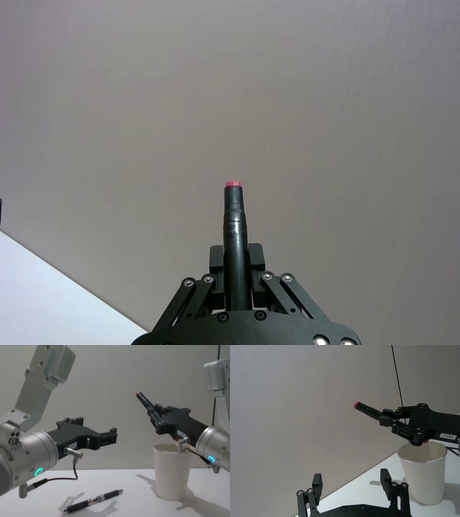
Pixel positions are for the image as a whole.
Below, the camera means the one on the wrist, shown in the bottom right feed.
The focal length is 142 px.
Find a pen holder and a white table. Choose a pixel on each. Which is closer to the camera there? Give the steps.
Pen holder: pixel (423, 477), depth ≈ 25.4 cm
White table: pixel (363, 488), depth ≈ 38.3 cm
Compare the depths: 25.4 < 38.3
Closer: pen holder
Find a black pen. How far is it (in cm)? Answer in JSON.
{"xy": [368, 410], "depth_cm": 25.0}
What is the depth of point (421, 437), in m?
0.202
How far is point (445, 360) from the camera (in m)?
0.561
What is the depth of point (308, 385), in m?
0.336
